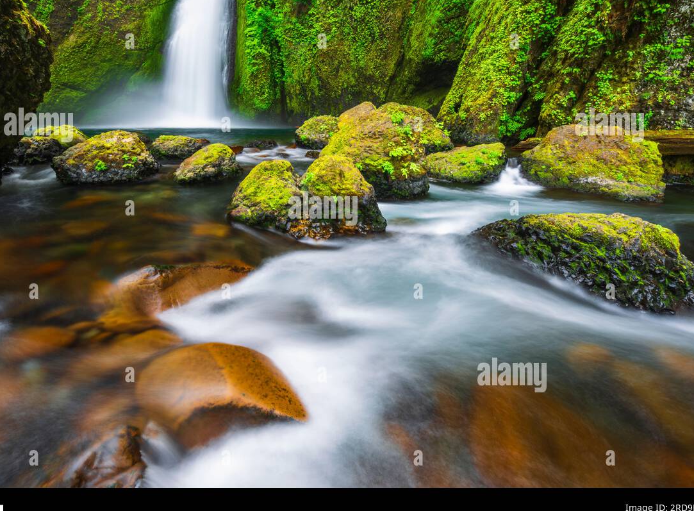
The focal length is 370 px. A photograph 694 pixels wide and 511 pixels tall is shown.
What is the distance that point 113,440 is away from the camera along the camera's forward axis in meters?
2.02

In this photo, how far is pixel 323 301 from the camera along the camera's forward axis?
4.35m

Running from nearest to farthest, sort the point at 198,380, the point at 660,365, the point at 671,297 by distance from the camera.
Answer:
the point at 198,380
the point at 660,365
the point at 671,297

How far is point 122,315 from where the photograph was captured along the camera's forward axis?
342 centimetres

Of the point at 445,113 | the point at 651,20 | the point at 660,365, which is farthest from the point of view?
the point at 445,113

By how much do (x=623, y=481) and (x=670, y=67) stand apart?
31.5 ft

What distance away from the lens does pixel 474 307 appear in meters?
4.38

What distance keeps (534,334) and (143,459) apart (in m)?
3.43

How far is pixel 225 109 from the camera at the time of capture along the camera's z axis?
75.9 feet

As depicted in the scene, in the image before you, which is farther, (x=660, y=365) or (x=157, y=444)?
(x=660, y=365)

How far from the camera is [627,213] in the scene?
274 inches

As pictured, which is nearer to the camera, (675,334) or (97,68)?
(675,334)

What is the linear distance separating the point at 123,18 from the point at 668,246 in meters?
29.1

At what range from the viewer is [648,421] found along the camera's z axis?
2.66 meters

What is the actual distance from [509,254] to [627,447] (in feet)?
9.31

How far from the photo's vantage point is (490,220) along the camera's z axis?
6.96 meters

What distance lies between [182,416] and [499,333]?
302cm

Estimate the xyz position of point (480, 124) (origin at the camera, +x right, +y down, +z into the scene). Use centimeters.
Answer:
(401, -401, 1137)

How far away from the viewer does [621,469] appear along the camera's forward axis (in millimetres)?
2330

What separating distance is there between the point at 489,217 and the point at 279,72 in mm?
19389

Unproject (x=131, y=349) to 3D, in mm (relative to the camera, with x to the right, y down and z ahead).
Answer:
(-1780, 771, 2965)

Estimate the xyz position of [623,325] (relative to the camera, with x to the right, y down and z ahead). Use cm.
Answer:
(265, 66, 379)

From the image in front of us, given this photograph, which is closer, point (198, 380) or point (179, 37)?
point (198, 380)
